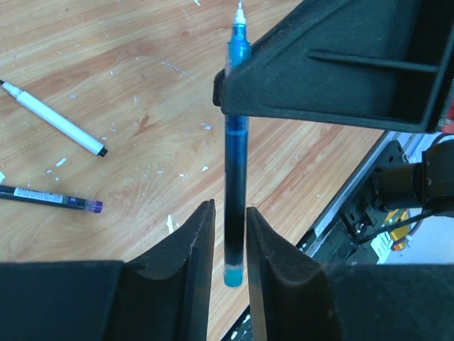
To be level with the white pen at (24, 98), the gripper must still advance 94 millimetres.
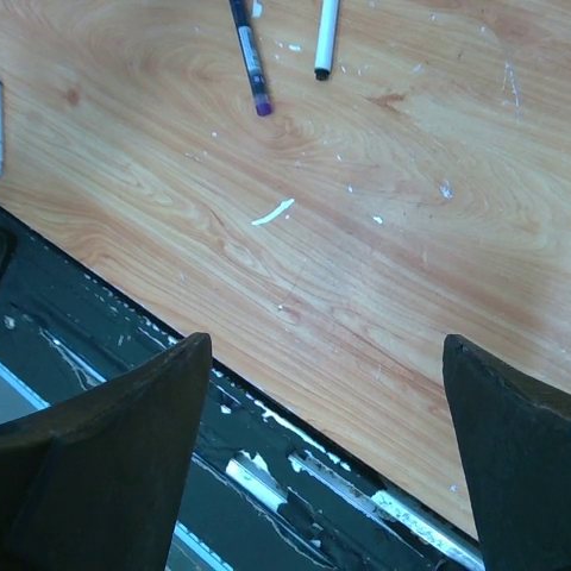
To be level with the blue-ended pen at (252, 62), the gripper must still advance 221 millimetres.
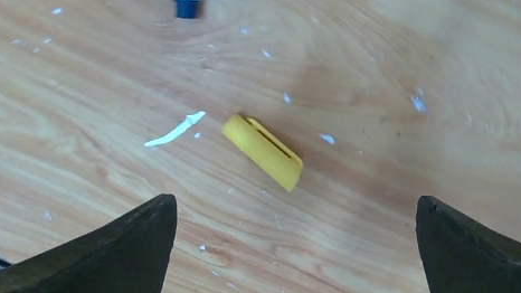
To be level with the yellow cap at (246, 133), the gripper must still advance 50 millimetres.
